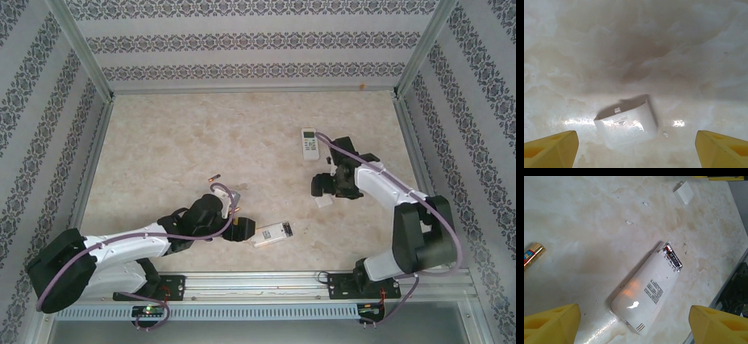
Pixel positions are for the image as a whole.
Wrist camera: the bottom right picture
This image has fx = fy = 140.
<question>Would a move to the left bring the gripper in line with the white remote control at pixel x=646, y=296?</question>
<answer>No</answer>
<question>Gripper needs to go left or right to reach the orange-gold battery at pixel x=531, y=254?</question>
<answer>left</answer>
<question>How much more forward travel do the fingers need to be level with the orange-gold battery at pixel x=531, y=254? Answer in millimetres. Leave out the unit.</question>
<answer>33</answer>
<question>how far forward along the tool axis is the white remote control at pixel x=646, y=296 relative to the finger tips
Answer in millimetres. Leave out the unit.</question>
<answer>55</answer>
